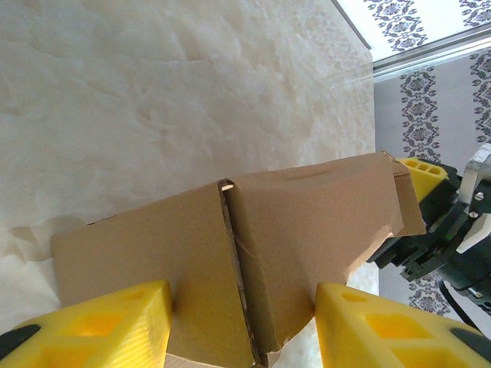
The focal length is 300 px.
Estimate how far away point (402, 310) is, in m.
0.07
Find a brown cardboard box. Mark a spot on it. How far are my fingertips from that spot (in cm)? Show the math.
Where the fingertips would meet: at (242, 296), depth ≈ 9.4 cm
Brown cardboard box: at (244, 245), depth ≈ 8.2 cm
Forward = object depth - fingertip depth = 8.2 - 9.4 = -1.2 cm
Right of the fingertips ≈ 0.0 cm
Down from the fingertips ≈ -1.8 cm
Distance = sqrt(forward^2 + right^2 + down^2) = sqrt((-1.2)^2 + 0.0^2 + (-1.8)^2) = 2.2 cm
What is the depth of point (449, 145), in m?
0.62
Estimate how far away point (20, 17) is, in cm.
17.7
